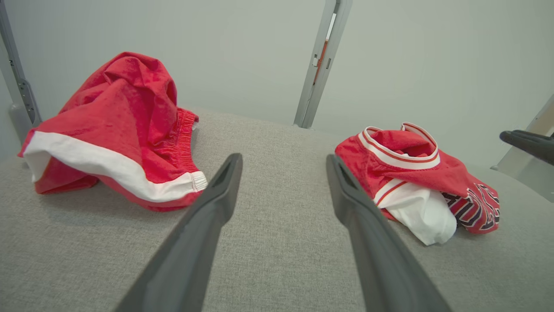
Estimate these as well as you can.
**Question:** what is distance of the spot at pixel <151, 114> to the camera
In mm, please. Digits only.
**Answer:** 243

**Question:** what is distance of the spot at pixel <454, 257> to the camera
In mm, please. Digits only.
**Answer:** 247

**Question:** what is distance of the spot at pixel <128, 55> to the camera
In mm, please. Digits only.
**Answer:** 226

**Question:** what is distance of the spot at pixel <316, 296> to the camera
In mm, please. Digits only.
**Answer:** 185

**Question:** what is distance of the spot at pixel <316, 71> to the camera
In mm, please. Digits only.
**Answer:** 739

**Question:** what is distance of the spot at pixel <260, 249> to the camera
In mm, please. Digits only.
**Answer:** 208

